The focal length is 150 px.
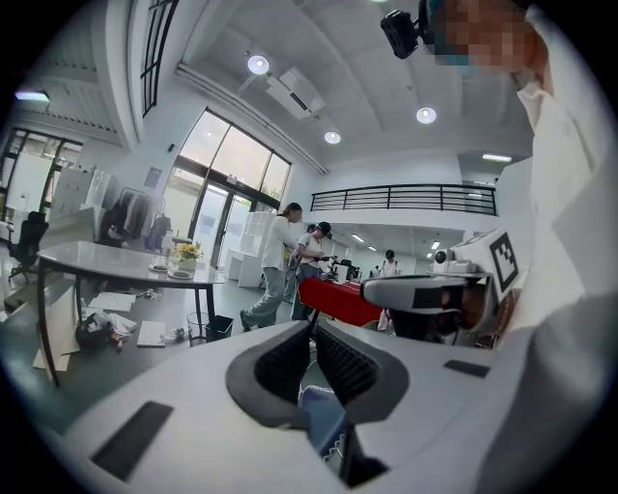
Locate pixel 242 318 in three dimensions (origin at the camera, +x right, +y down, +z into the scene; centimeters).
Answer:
(-83.0, 84.8, 155.0)

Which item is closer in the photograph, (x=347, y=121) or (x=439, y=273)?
(x=439, y=273)

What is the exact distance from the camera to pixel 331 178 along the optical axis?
5.530 m

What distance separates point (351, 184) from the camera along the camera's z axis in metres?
4.936

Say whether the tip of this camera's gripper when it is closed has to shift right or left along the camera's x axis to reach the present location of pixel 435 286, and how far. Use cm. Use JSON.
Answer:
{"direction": "right", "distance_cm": 9.9}

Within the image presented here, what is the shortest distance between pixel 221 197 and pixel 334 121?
4.602 metres

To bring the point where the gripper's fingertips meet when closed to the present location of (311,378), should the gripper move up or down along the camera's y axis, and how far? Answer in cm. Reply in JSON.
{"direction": "down", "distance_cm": 103.4}

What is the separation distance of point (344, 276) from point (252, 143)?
497.3cm

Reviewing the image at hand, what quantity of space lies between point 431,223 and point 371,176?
8.220 feet

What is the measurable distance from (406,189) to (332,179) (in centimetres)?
282.5

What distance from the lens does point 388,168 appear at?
4.165 metres

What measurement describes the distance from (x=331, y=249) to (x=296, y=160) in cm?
408.9

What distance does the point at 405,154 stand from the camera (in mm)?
3862

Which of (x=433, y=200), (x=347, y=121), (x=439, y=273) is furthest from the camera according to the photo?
(x=347, y=121)

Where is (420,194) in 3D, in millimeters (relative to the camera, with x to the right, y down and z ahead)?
(3093, -1544, 3475)

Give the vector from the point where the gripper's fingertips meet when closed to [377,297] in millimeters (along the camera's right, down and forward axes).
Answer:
(50, -9, 12)

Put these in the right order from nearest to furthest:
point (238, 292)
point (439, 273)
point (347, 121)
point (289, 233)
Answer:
point (439, 273), point (289, 233), point (238, 292), point (347, 121)

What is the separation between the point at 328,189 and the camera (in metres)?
5.526

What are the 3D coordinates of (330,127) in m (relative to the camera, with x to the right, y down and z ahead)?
(0.670, -4.391, 4.399)

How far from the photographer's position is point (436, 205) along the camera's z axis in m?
3.176

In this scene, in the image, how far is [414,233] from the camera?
4.101 metres

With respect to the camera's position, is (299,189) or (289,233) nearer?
(289,233)

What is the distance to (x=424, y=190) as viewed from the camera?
11.139ft

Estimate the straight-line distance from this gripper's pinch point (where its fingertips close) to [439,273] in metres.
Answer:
0.160

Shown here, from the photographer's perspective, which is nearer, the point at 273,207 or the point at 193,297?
the point at 193,297

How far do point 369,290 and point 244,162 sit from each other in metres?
5.159

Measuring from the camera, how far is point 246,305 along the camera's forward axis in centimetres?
227.3
